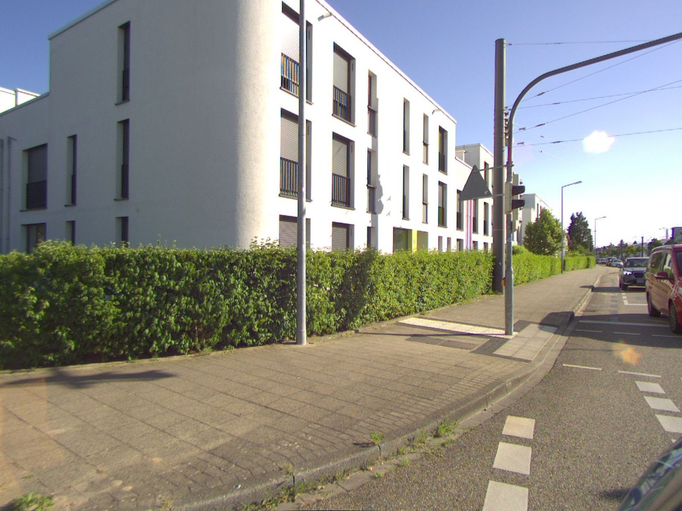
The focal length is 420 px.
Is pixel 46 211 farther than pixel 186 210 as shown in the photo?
Yes

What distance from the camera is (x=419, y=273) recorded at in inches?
422

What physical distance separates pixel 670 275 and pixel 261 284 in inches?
371

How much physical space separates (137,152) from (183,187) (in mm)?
2443

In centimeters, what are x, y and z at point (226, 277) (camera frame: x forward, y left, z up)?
(611, 166, -31)

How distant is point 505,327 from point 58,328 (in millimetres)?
8188

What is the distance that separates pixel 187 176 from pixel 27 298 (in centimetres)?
660

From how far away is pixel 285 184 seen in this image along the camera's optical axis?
39.4 feet

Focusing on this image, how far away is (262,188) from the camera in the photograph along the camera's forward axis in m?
10.9

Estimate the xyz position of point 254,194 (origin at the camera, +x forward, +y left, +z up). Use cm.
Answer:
(1084, 223, 150)

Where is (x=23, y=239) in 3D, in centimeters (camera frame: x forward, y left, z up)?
(1645, 1261, 62)

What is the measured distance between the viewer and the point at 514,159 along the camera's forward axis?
8747 millimetres

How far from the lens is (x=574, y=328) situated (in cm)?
984

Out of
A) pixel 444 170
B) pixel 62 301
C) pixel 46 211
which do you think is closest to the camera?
pixel 62 301

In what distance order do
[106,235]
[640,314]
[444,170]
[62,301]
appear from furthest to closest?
[444,170] → [106,235] → [640,314] → [62,301]

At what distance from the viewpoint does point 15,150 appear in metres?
16.7

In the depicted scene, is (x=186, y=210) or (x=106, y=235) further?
(x=106, y=235)

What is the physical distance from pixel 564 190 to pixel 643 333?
37.1 metres

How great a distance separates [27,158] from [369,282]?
16.0 m

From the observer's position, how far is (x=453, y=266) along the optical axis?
12916 mm

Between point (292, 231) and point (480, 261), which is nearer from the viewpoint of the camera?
point (292, 231)

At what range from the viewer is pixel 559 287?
2024 cm

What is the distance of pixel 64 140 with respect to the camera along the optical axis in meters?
14.6
